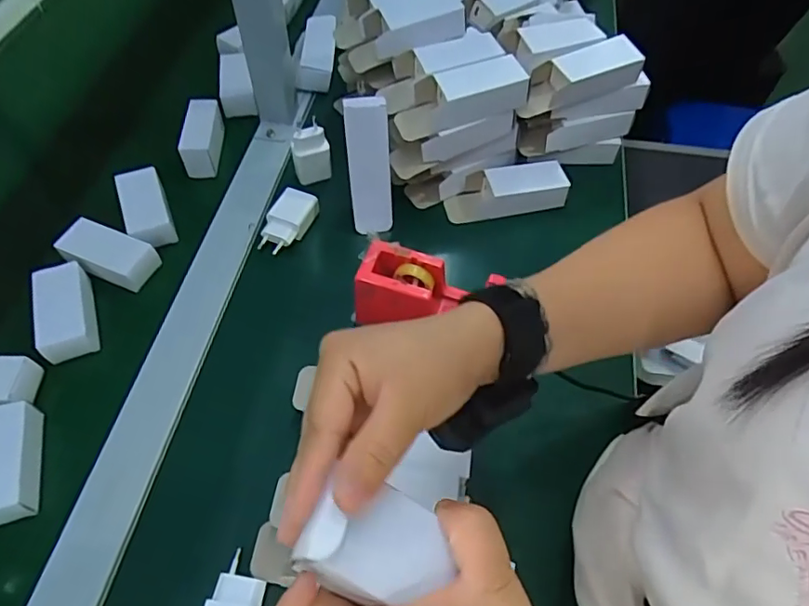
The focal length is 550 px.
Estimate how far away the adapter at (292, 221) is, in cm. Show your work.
Edges: (313, 195), (273, 254)
Actual span ≈ 7.7 cm
Span in pixels = √((313 − 273)² + (254 − 195)²) = 71 px
Distance from the camera = focal length × actual span / span in pixels = 550 × 7.7 / 71 = 59.6 cm
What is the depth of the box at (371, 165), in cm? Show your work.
Edges: (364, 96), (376, 234)
Actual span ≈ 14.4 cm
Span in pixels = √((376 − 364)² + (234 − 96)²) = 139 px
Distance from the camera = focal length × actual span / span in pixels = 550 × 14.4 / 139 = 57.0 cm
